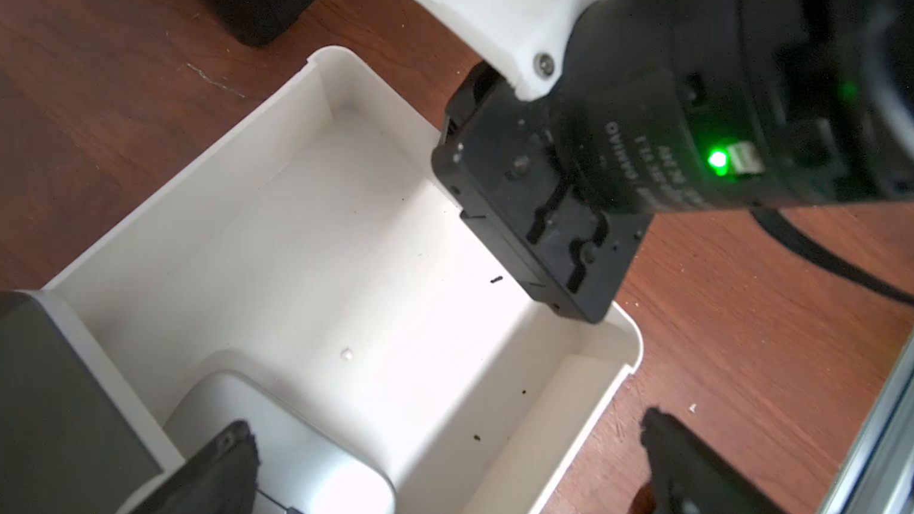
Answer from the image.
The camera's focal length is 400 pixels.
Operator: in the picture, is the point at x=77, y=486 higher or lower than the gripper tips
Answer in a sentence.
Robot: In the picture, the point at x=77, y=486 appears lower than the gripper tips.
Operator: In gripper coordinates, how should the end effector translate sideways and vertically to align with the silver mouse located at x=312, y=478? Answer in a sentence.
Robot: Aligning the claw with the silver mouse located at x=312, y=478 in gripper coordinates takes 86 mm left and 160 mm down.
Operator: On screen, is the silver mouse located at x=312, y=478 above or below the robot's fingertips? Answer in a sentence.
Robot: In the photo, the silver mouse located at x=312, y=478 is below the robot's fingertips.
